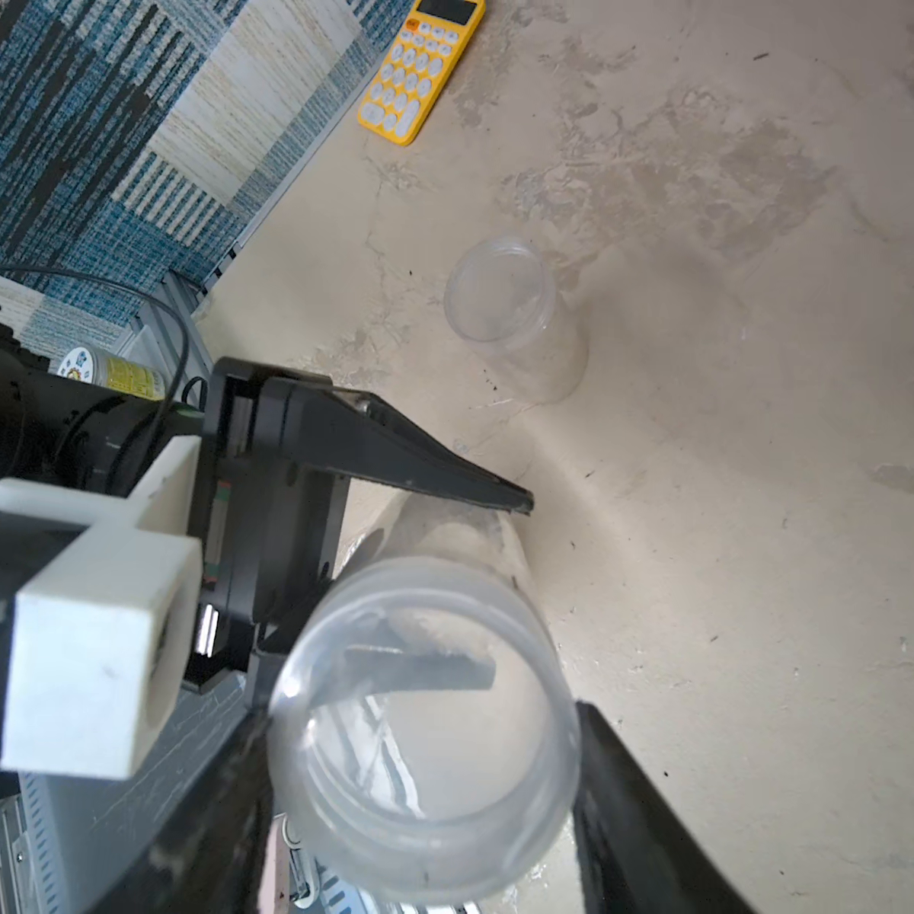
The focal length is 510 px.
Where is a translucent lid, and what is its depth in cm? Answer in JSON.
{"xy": [461, 820], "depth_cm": 8.9}
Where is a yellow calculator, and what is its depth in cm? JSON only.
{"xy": [430, 65], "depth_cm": 50.1}
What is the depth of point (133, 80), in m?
0.518
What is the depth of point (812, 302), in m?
0.328
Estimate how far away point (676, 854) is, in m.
0.063
